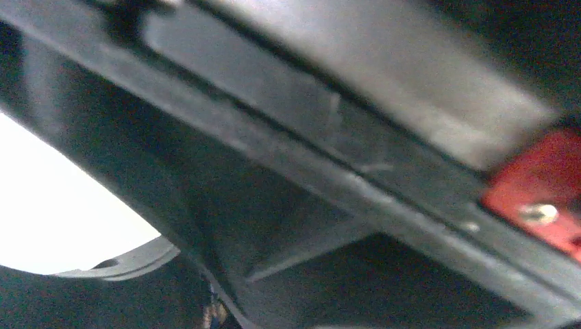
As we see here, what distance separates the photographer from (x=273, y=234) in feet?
0.186

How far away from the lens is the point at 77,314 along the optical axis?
4.9 cm

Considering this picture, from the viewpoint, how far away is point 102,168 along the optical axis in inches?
1.74

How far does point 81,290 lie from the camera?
0.045m
